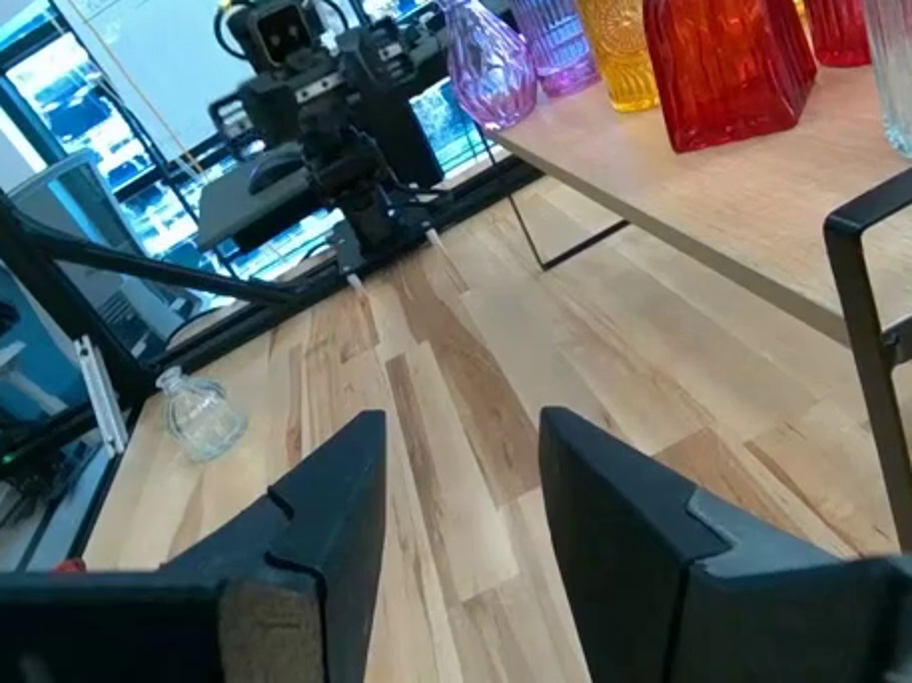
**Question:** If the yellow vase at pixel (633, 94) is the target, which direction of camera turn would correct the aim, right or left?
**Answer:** right

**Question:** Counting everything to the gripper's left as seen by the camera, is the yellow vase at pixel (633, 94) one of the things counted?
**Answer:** no

